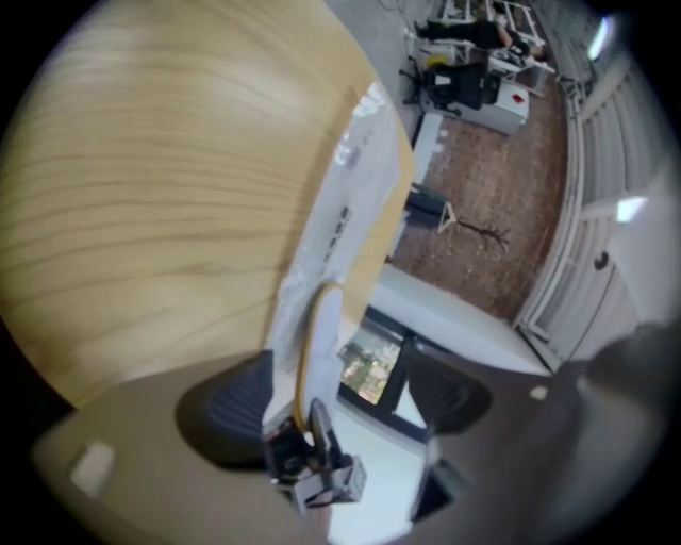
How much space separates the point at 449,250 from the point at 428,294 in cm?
84.0

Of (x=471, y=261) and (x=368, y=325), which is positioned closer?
(x=368, y=325)

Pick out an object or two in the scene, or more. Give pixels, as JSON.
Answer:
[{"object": "slipper", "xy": [316, 342]}, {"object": "bag", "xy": [334, 230]}]

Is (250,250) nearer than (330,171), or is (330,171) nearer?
(250,250)

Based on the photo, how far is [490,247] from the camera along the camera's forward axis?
1.732 meters

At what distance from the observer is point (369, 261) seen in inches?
14.39

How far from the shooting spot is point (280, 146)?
0.290 ft

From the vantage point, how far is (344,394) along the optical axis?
0.656 m

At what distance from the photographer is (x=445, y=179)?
1890 millimetres

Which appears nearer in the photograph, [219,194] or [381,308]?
[219,194]

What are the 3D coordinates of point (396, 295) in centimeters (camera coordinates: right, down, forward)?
(48.9, 19.9, 139.7)

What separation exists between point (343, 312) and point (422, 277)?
7.409 ft

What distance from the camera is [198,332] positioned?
0.301 feet

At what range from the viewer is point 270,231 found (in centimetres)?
11.6

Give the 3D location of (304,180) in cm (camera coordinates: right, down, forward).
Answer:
(-3.1, -7.7, 12.0)

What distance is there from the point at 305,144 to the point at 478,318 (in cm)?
220.5

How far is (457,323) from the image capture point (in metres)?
1.191

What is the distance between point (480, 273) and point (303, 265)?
2602mm
